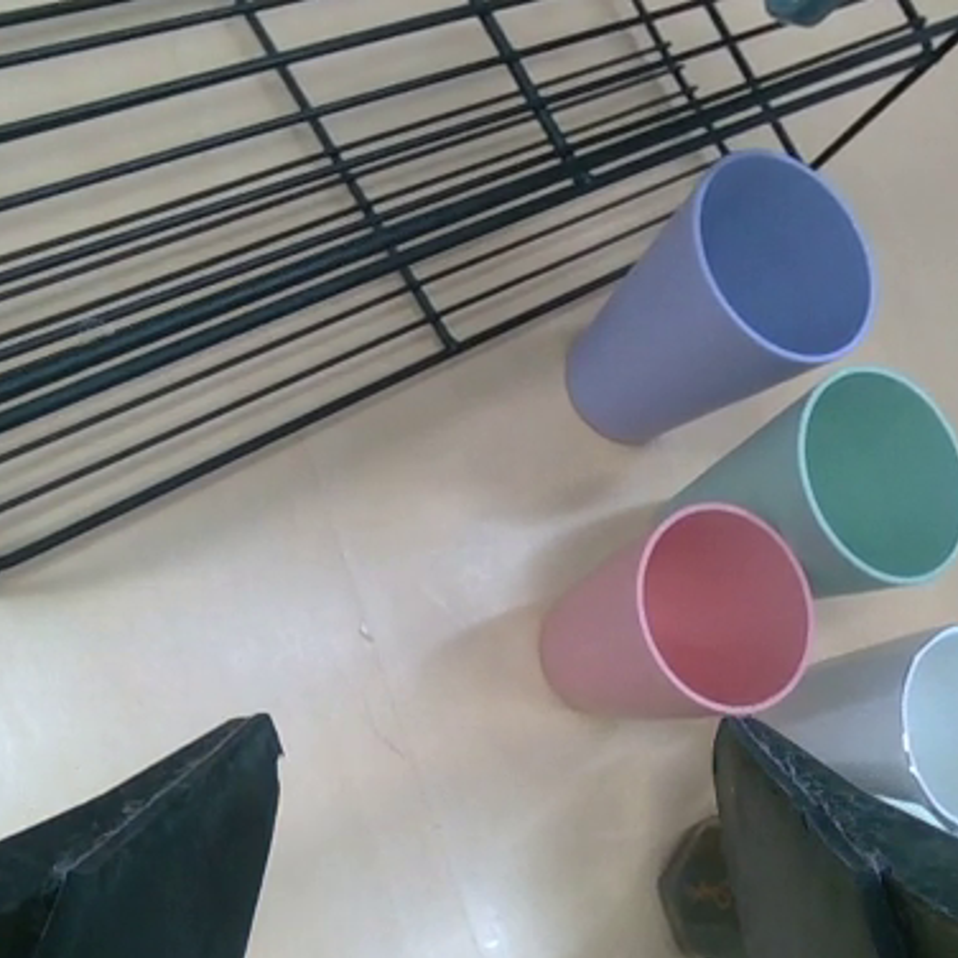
Q1. If the pink cup near column 689, row 625 is tapped gently on its left side as the camera sees it, so it shifts a bit, are the green cup near column 859, row 472 and the pink cup near column 689, row 625 closer together or further apart afterwards?
Options: further apart | closer together
A1. closer together

Q2. Using pixel coordinates with the origin at the top-left corner, does the green cup near column 859, row 472 have a smaller x value than the pink cup near column 689, row 625?
Options: no | yes
A2. no

